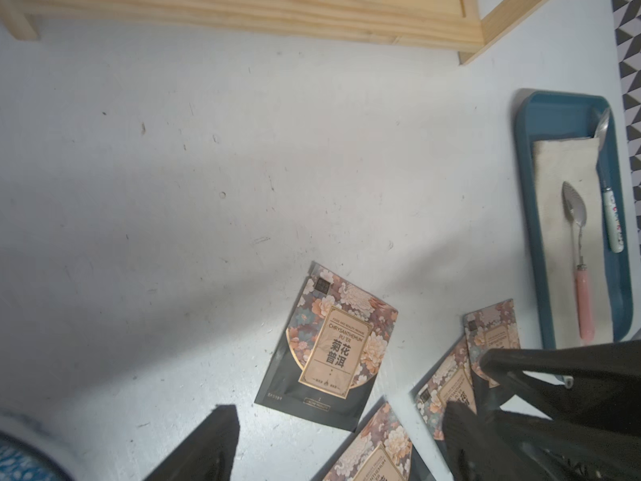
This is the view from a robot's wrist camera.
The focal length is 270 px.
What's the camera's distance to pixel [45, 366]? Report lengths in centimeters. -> 12.2 centimeters
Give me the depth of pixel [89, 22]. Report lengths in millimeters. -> 139 millimeters
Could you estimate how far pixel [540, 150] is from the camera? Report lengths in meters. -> 0.279 meters
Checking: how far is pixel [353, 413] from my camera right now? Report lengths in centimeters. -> 19.0 centimeters
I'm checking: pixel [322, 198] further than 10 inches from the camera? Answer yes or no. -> No
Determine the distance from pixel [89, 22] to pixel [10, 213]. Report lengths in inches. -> 3.7 inches
